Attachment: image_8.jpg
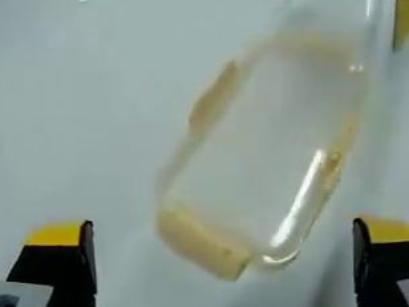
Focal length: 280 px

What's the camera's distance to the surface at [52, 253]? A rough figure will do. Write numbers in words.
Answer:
Eight centimetres
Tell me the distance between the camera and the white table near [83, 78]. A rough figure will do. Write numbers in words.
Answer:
Twenty-nine centimetres
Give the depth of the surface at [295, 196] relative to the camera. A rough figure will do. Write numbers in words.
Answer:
Eighteen centimetres
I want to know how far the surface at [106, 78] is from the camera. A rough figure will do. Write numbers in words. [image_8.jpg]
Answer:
Twenty-eight centimetres
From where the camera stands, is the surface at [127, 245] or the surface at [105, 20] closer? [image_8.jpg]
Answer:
The surface at [127, 245]
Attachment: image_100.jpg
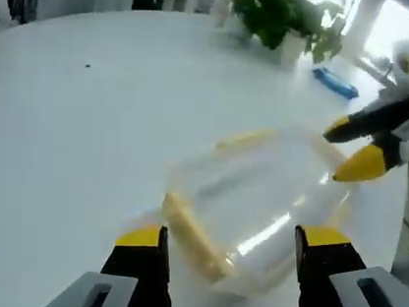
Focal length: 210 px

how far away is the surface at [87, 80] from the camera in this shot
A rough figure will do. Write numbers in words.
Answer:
Thirty-one centimetres
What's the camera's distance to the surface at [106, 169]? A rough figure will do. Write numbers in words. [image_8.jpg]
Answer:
Twenty-two centimetres
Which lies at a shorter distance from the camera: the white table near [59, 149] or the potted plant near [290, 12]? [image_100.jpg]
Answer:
The white table
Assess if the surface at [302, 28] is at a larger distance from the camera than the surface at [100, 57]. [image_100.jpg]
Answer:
Yes
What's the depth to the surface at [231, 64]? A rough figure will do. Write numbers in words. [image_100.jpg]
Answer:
Forty-nine centimetres
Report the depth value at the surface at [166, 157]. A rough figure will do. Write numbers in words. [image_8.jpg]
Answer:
Twenty-two centimetres
